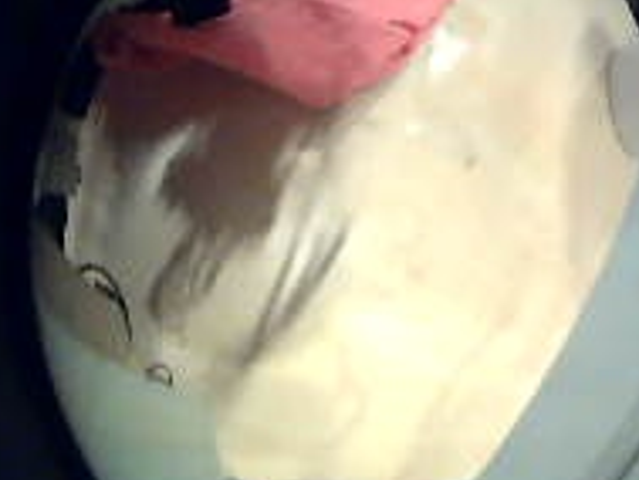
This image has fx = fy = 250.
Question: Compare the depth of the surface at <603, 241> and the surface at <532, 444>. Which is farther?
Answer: the surface at <532, 444>

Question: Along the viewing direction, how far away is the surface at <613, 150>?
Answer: roughly 0.144 meters

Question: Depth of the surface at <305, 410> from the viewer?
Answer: roughly 0.194 meters

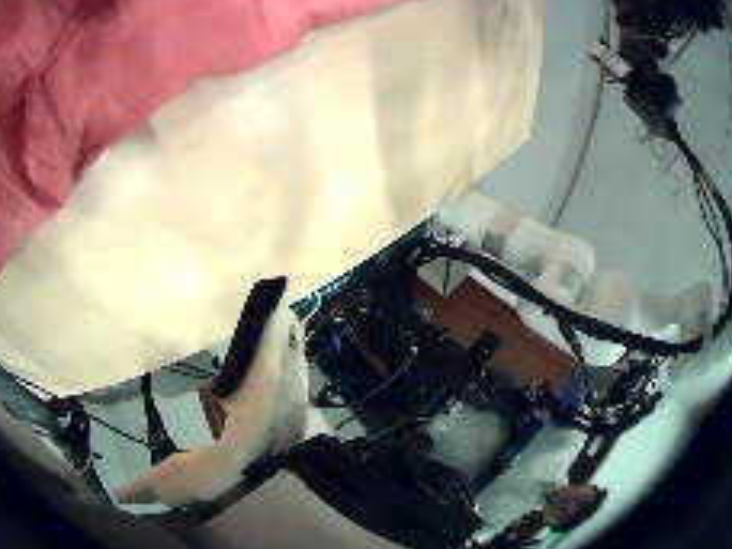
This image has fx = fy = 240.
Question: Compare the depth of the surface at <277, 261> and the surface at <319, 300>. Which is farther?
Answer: the surface at <319, 300>

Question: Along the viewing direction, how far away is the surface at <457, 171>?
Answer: roughly 0.375 meters

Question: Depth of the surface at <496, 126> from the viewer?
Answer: roughly 0.377 meters

